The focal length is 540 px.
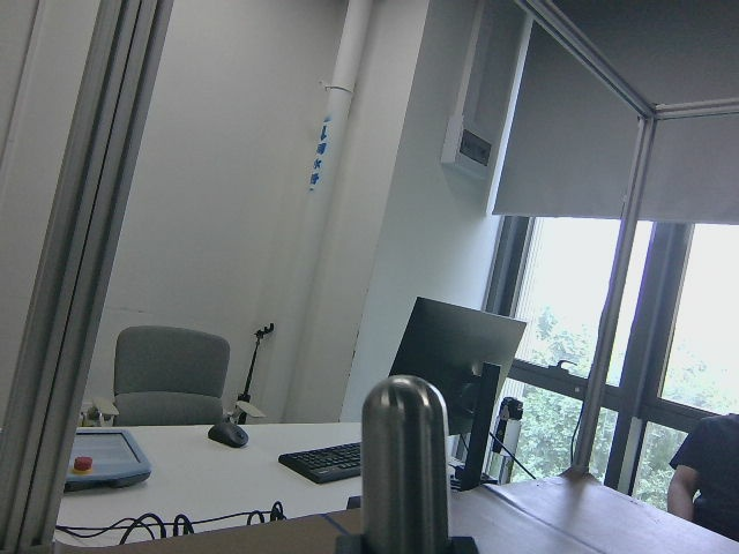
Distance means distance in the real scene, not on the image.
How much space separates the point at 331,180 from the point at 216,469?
178.6 centimetres

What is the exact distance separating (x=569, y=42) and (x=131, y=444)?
3.919ft

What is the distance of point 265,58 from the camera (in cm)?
274.0

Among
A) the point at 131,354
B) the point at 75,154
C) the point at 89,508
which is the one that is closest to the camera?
the point at 75,154

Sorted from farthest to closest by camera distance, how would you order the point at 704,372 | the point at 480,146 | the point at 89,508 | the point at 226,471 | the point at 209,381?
the point at 480,146 > the point at 704,372 > the point at 209,381 > the point at 226,471 > the point at 89,508

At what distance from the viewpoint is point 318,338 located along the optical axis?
8.741ft

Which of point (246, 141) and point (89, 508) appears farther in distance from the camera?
point (246, 141)

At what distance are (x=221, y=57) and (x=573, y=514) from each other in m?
2.44

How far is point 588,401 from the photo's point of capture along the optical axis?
4.341 feet

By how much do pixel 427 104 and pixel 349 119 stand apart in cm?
40.6

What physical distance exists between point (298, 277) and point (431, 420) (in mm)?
2578

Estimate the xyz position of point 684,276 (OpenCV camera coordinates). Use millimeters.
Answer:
(1497, -18, 2556)

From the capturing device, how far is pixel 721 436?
189.7 centimetres

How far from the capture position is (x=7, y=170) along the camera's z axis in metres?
2.07

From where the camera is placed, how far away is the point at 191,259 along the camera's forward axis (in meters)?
2.64

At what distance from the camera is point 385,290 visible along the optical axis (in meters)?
2.56

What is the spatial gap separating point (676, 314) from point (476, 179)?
1.19 meters

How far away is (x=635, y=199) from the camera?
1310 mm

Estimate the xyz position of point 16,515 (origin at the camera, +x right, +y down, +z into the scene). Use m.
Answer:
(-0.344, 0.229, 0.519)

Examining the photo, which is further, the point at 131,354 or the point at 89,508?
the point at 131,354

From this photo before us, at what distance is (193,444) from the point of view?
1.27m

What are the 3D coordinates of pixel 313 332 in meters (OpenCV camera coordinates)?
(-0.283, 0.265, 2.690)

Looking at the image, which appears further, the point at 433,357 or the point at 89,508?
the point at 433,357
